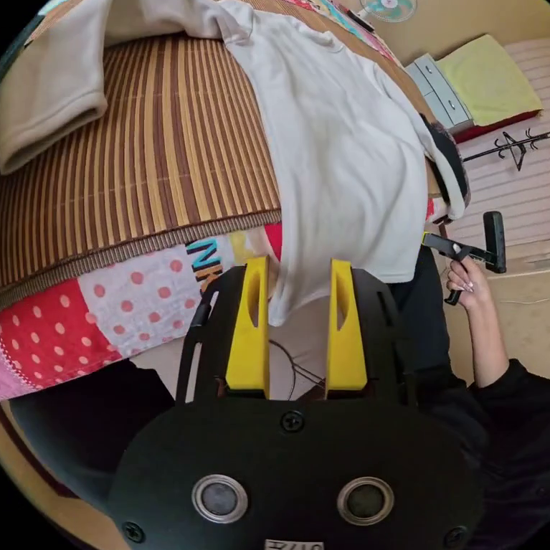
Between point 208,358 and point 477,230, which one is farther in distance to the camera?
point 477,230

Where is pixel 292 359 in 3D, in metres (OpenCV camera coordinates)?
(0.085, 0.439, 0.998)

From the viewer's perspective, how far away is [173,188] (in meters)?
0.144

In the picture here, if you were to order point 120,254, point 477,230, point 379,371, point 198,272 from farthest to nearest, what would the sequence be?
point 477,230, point 198,272, point 120,254, point 379,371

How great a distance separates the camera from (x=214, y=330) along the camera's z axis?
0.082 meters

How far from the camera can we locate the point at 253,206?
17.2 centimetres

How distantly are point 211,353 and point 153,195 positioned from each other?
5.14 inches

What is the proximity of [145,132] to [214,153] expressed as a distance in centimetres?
6.8

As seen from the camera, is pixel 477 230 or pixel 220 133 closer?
pixel 220 133

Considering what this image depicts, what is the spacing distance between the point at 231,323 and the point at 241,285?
0.93 inches

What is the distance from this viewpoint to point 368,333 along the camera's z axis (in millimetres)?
75

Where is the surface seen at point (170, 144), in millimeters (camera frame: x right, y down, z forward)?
(-95, -111, 143)

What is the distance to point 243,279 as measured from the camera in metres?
0.106

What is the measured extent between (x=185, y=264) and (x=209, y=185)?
0.068 metres

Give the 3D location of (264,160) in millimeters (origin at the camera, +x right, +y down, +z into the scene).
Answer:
(-13, -114, 184)

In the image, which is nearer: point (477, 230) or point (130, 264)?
point (130, 264)

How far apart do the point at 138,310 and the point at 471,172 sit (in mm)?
2834

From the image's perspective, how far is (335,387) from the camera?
6.1cm

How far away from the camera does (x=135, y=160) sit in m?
0.129

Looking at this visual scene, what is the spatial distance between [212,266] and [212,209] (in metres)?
0.047

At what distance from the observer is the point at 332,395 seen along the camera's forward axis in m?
0.061

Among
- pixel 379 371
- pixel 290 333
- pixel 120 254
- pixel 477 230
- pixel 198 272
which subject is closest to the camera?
pixel 379 371

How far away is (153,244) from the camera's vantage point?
13.5 centimetres
